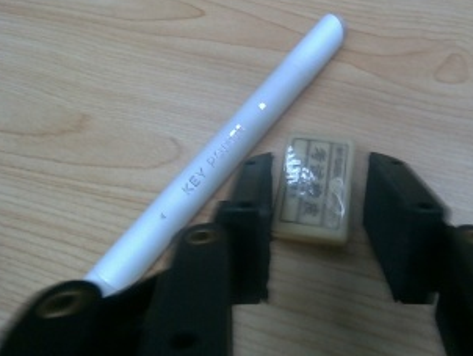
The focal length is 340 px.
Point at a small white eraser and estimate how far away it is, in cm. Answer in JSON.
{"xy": [310, 217], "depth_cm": 10.0}
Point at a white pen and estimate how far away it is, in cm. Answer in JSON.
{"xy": [121, 265], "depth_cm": 10.1}
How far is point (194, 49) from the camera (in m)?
0.141
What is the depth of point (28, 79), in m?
0.142
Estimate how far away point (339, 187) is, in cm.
10.3
